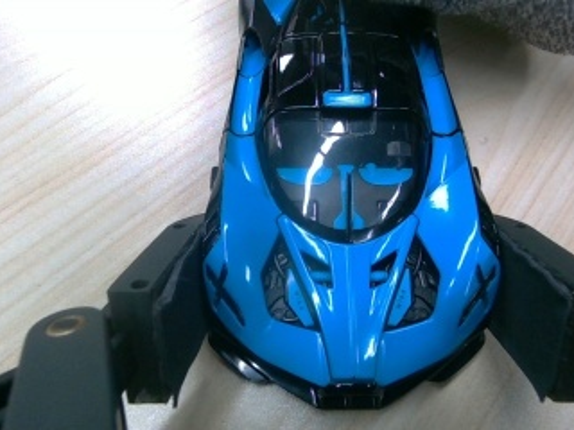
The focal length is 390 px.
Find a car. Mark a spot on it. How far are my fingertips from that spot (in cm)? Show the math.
Where the fingertips would meet: at (340, 241), depth ≈ 11.4 cm
Car: at (350, 244), depth ≈ 7.8 cm
Forward = object depth - fingertip depth = 7.8 - 11.4 = -3.6 cm
Right of the fingertips ≈ -0.1 cm
Down from the fingertips ≈ -0.2 cm
Distance = √(forward² + right² + down²) = √((-3.6)² + (-0.1)² + (-0.2)²) = 3.6 cm
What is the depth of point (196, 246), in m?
0.079
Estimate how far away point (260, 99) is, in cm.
9.3
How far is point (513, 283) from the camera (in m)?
0.077
